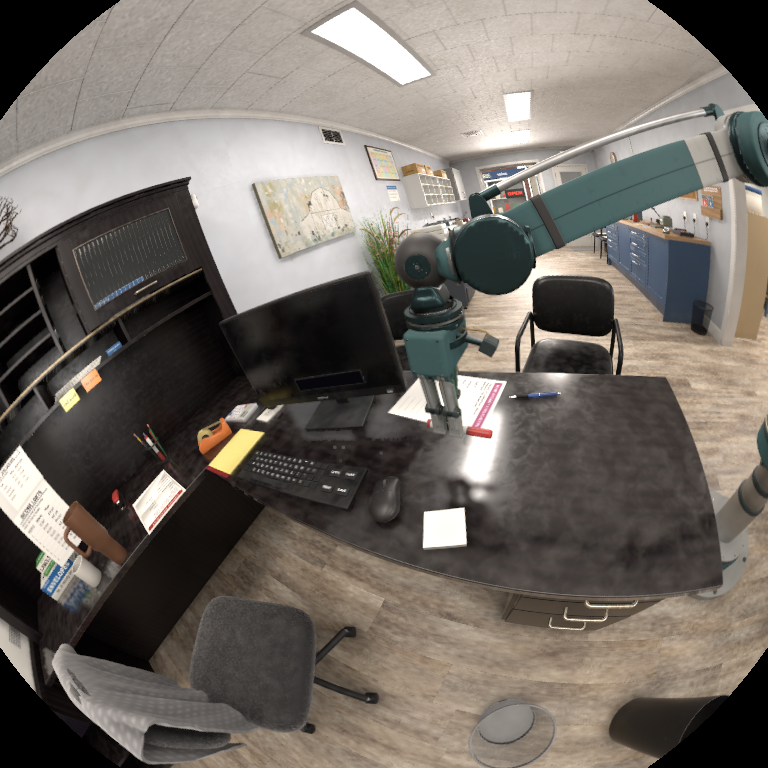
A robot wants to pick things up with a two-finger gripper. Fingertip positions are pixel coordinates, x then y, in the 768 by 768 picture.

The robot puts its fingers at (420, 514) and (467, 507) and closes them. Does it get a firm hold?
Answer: No

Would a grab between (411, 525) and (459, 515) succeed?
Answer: No

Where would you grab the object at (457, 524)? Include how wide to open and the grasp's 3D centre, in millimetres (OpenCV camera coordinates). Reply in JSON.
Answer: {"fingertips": [[420, 530], [469, 525]], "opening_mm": 90, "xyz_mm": [110, 261, 454]}

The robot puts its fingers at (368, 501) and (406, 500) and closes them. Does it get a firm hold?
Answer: Yes

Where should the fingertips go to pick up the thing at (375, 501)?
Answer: [[364, 513], [407, 511]]

